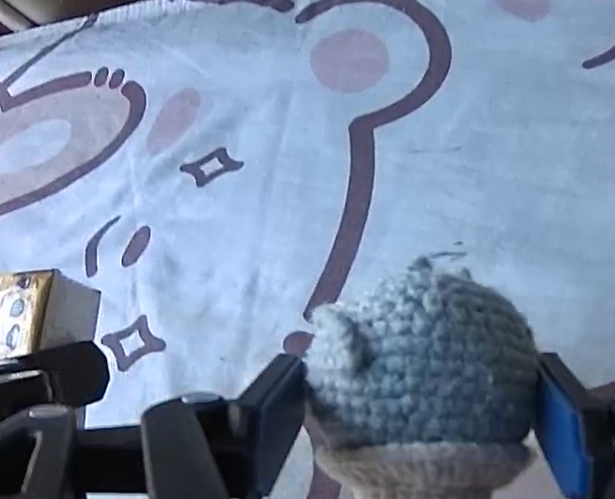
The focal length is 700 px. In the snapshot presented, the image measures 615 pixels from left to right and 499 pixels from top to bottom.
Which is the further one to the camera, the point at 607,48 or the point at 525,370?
the point at 607,48

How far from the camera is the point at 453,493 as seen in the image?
0.12m

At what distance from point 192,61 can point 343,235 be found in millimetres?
173

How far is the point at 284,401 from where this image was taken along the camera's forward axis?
0.12 metres

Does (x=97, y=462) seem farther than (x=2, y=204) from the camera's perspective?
No

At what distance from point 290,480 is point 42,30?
0.42 metres

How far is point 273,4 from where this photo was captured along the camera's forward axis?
0.41 meters

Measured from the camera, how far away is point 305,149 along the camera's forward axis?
346 mm

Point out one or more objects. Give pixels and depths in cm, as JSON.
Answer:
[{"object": "tissue pack", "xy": [0, 311], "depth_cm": 19.8}, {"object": "cloth", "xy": [596, 157], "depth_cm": 28.7}, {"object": "blue-grey crocheted toy", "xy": [422, 372], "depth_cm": 11.9}]

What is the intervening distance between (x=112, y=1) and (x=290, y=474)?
456 mm

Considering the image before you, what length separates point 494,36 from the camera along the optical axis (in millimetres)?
345

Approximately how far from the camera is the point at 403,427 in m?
0.12

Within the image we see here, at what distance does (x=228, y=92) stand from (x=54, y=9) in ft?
0.74

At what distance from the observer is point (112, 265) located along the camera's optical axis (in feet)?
1.14

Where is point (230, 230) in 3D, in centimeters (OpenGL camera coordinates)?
(-3.7, 0.9, -33.2)

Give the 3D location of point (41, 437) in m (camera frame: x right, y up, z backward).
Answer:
(-0.035, -0.025, -0.085)

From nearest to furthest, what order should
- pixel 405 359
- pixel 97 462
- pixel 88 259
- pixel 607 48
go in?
pixel 97 462
pixel 405 359
pixel 607 48
pixel 88 259

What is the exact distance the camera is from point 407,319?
122mm
